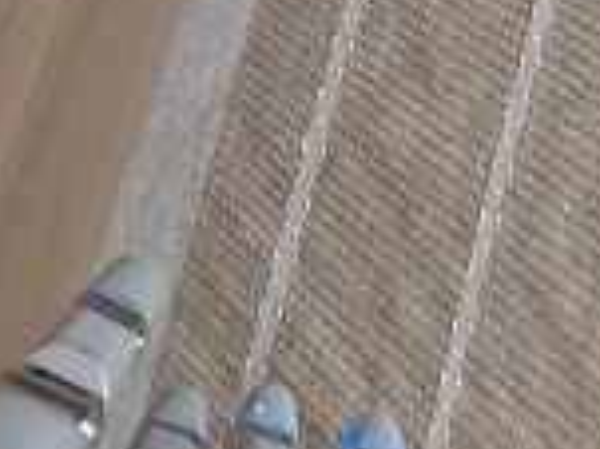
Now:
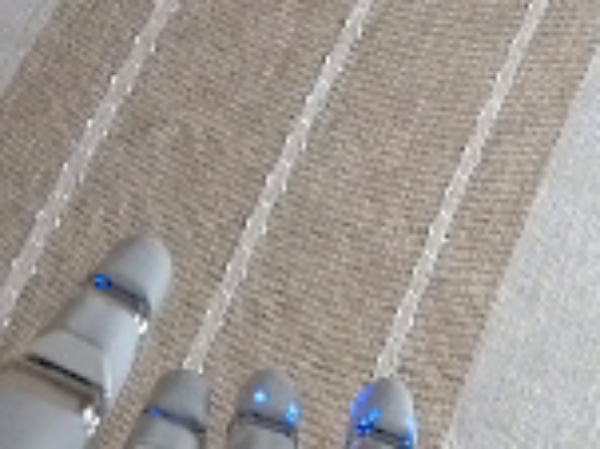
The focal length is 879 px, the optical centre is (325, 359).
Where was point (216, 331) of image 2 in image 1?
[528, 121]
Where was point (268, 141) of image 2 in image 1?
out of view
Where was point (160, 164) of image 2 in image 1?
out of view
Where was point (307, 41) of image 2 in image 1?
out of view
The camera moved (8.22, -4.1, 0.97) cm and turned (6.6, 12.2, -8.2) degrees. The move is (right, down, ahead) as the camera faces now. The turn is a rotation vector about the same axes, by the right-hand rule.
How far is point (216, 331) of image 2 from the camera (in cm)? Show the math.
In image 1: (528, 121)
Lens distortion: small, but non-square pixels can throw off triangulation
Depth ≈ 51.3 cm
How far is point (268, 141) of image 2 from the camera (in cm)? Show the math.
In image 1: out of view, so can't triangulate
Depth ≈ 54.6 cm
